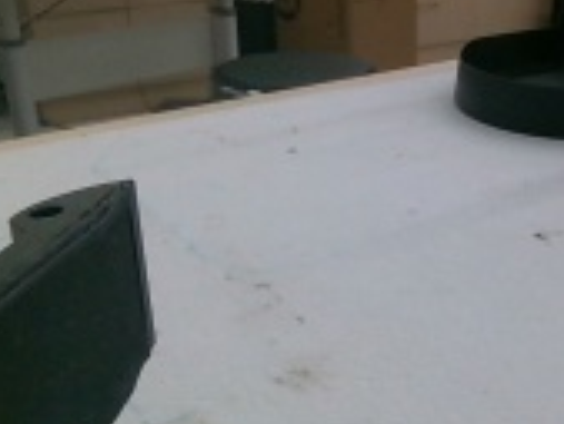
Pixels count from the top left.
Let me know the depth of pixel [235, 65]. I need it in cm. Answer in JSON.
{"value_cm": 143.8}
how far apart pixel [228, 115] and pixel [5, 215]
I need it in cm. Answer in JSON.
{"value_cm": 16.6}
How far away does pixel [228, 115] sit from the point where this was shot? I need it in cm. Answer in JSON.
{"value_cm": 47.1}
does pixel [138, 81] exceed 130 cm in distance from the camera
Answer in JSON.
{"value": true}
